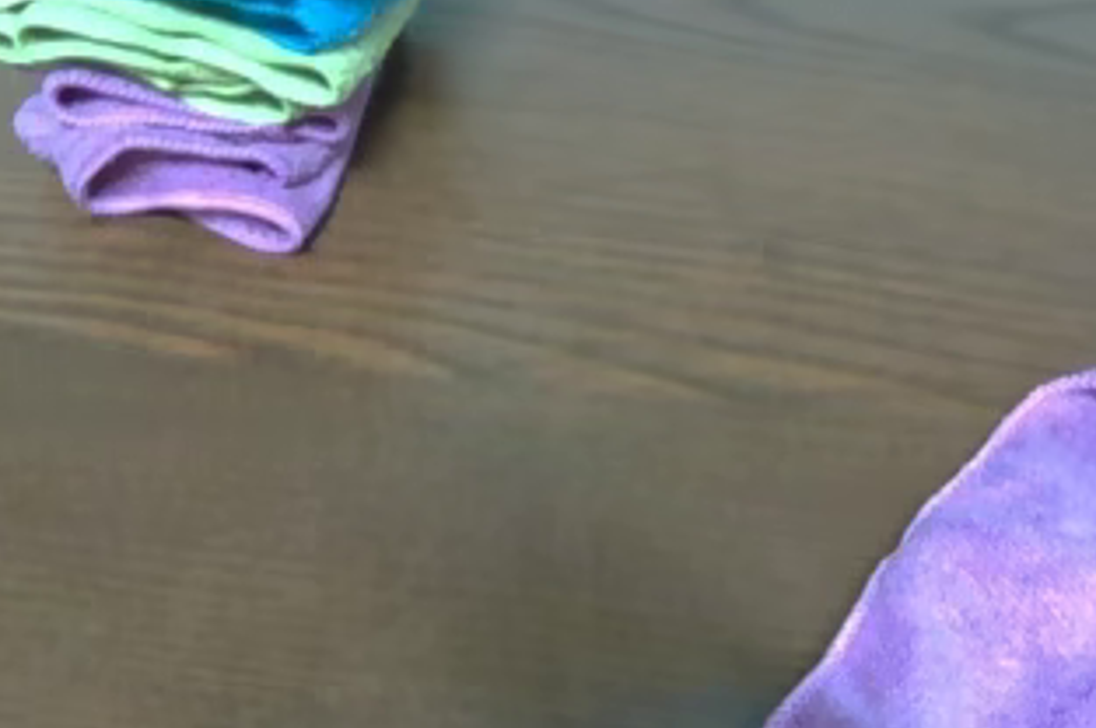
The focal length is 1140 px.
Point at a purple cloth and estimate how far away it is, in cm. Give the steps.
Location: (145, 155)
Edges: (31, 152), (346, 167)
Size in the image = sqrt((346 - 31)^2 + (167 - 152)^2) = 315 px
True size ≈ 9.7 cm
Distance from the camera = focal length * true size / size in the image = 1140 * 9.7 / 315 = 35.1 cm
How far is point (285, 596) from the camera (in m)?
0.27
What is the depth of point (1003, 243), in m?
0.38
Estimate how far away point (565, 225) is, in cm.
37.1
